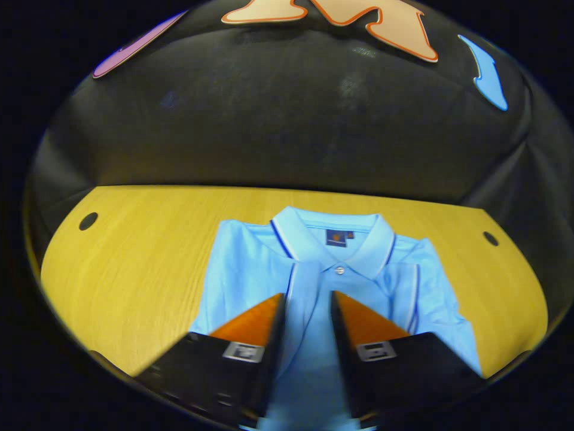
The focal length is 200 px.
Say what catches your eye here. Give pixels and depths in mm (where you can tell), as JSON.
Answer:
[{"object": "blue shirt", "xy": [260, 269], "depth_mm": 176}, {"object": "table", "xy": [135, 257]}]

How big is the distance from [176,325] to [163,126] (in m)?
0.298

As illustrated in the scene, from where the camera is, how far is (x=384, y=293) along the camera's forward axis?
15.3 centimetres

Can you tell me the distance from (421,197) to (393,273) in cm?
26.4

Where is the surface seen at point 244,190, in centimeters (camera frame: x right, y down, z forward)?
(-6.9, -4.6, 30.3)

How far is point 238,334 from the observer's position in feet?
0.268

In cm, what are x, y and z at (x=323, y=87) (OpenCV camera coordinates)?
(4.1, -18.9, 19.3)

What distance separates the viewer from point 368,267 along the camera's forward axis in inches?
6.92

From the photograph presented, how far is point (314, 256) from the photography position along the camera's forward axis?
0.187m

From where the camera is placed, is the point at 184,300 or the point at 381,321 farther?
the point at 184,300

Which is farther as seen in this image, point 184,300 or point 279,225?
point 279,225

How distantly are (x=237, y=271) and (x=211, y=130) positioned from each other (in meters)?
0.219

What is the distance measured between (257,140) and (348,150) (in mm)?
136

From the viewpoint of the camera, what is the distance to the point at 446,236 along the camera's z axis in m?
0.233

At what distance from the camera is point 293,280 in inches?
6.19

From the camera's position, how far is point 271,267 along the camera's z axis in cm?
17.9

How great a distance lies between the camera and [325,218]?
0.772ft

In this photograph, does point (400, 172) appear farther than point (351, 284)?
Yes
